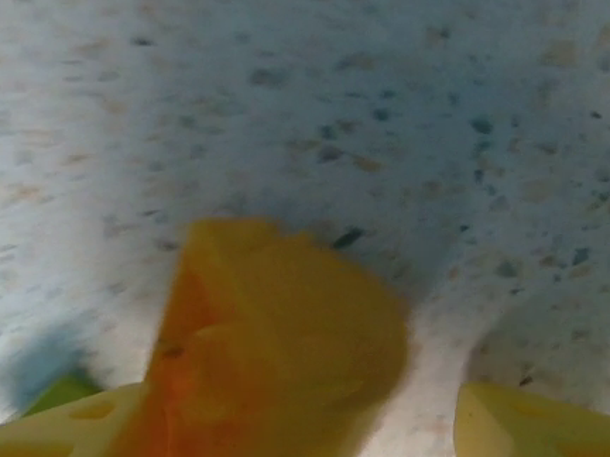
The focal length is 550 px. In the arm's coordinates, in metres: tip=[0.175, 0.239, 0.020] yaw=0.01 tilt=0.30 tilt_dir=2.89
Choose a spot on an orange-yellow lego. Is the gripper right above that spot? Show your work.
Orange-yellow lego: at (271, 371)
Where the gripper would land: (309, 411)
Gap right in the image ≈ 0.000 m
Gap up in the image ≈ 0.021 m
Image right, in the arm's axes = (cos(yaw), sin(yaw)) = (cos(0.01), sin(0.01)) = (1.000, 0.010)
Image up, in the arm's axes = (-sin(yaw), cos(yaw)) = (-0.010, 1.000)
Move = gap right × image right + gap up × image up = 0.000 × (1.000, 0.010) + 0.021 × (-0.010, 1.000) = (0.000, 0.021) m
Goal = tip + move = (0.175, 0.239) + (0.000, 0.021) = (0.175, 0.260) m
Distance to move = √(0.000² + 0.021²) = 0.021 m
Lined up (within 0.02 m)? 0.021 ≥ 0.02, so no
